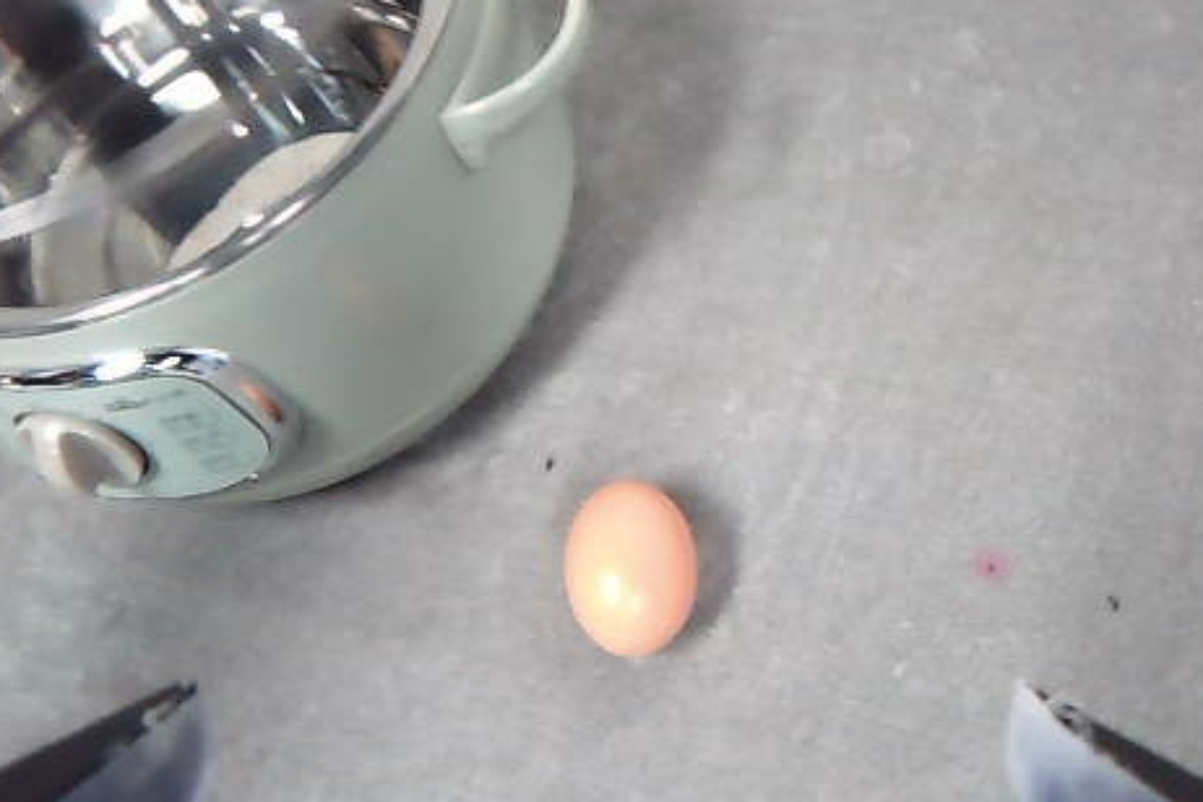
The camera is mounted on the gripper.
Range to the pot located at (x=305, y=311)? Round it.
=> Its depth is about 35 centimeters.
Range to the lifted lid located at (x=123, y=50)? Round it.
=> Its depth is about 45 centimeters.
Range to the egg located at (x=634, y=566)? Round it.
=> Its depth is about 37 centimeters.
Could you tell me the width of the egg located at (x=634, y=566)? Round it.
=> Somewhere near 4 centimeters.
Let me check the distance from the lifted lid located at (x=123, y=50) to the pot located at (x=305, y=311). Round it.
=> approx 18 centimeters
